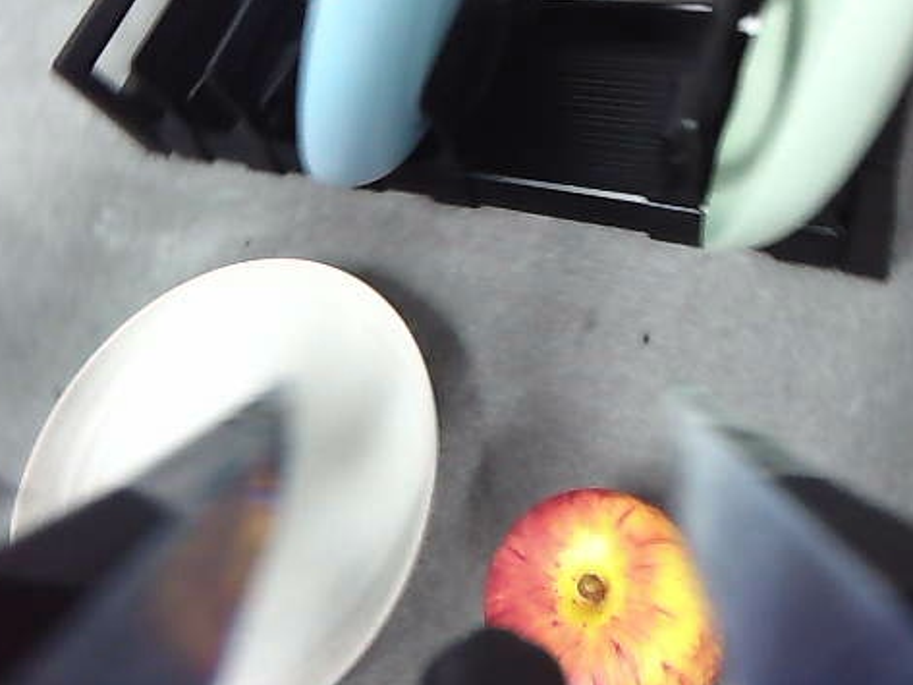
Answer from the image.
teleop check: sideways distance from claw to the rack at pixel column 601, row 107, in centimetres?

5.8 cm right

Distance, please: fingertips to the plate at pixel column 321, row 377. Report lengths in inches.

About 10.6 in

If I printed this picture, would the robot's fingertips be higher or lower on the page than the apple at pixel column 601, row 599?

Higher

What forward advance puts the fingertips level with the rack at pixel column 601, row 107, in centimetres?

About 28.8 cm

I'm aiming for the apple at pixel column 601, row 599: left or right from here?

Right

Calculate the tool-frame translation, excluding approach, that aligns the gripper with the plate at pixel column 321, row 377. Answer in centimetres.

7.1 cm left, 12.7 cm down

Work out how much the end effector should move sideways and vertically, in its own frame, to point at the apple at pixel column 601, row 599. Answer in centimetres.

3.6 cm right, 12.0 cm down

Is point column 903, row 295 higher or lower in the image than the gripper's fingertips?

Higher

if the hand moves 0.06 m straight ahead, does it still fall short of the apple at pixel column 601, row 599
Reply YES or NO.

YES

